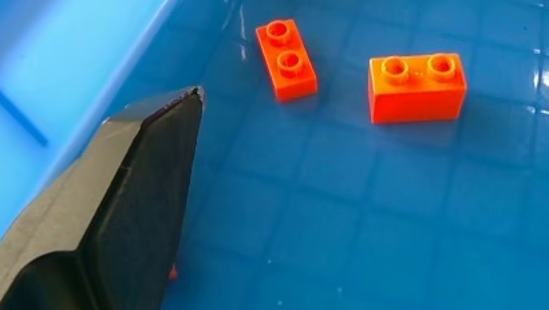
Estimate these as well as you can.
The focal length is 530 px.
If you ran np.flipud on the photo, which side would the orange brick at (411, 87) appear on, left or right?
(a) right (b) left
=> a
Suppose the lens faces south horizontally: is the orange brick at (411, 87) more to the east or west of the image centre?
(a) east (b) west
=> b
